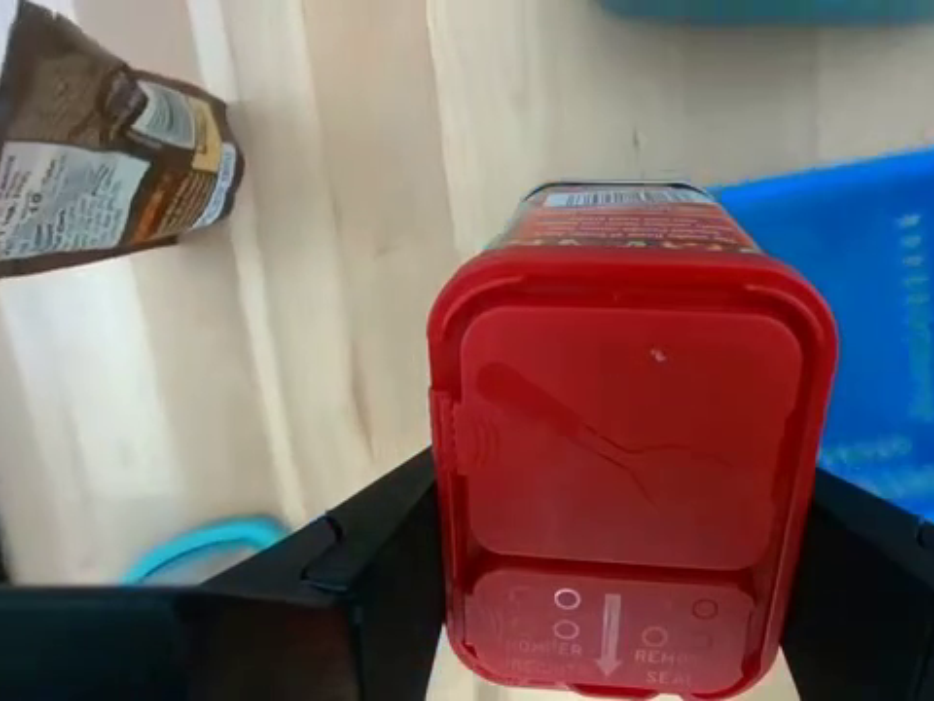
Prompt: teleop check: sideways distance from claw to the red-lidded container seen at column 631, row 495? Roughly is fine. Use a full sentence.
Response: The side offset from the fingertips to the red-lidded container works out to 1mm right.

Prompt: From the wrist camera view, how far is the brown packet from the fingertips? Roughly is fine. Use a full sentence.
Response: The separation between the fingertips and the brown packet measures 178mm.

